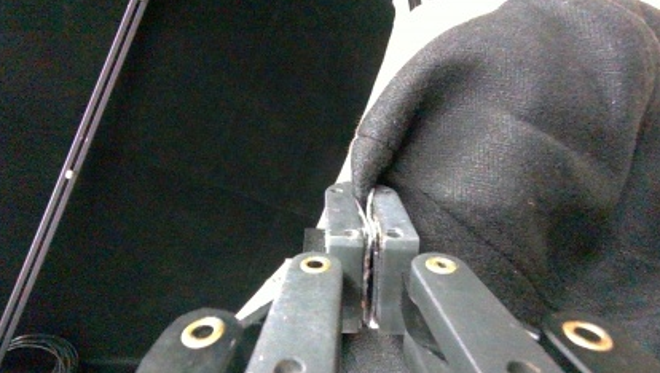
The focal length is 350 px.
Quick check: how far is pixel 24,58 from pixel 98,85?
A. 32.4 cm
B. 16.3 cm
B
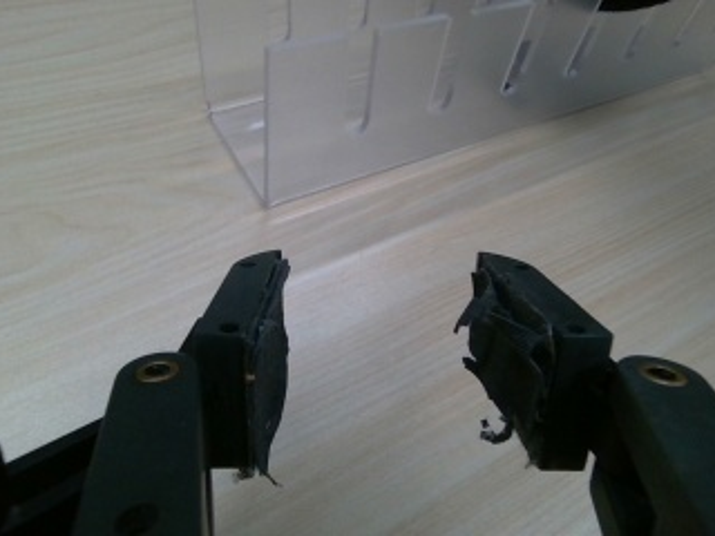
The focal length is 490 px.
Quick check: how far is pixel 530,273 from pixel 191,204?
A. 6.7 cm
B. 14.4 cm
B
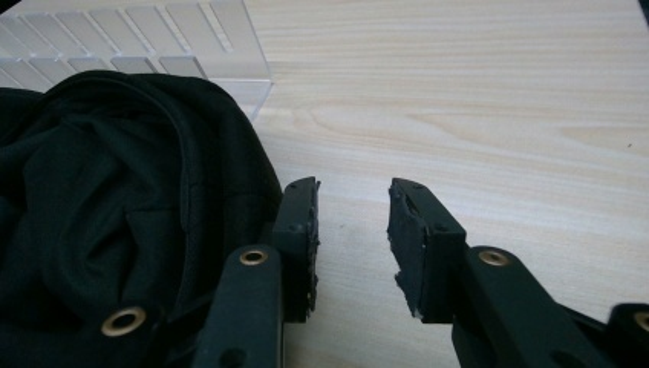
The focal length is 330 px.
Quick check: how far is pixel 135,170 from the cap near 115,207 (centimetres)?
1.8 cm
